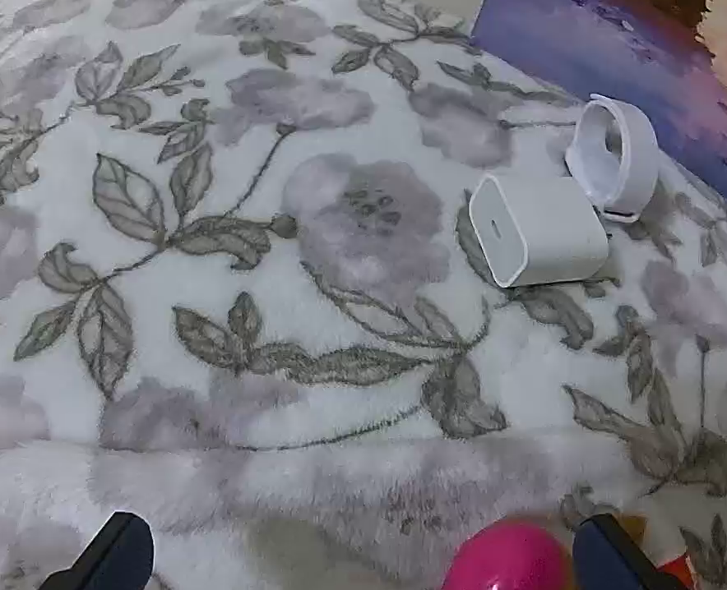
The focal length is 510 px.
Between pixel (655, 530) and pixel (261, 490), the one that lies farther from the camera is pixel (655, 530).
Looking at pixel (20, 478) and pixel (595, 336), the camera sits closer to pixel (20, 478).
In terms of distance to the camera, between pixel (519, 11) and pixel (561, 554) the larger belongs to pixel (519, 11).
